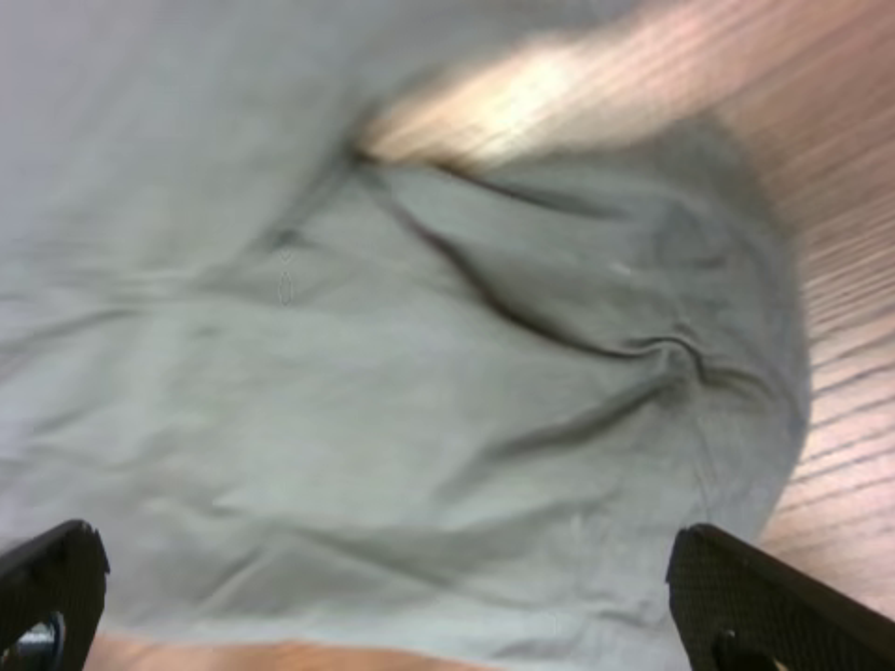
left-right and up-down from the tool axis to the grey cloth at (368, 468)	1.1 cm left; 12.4 cm down
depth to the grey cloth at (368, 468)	31.6 cm
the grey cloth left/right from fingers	1.1 cm left
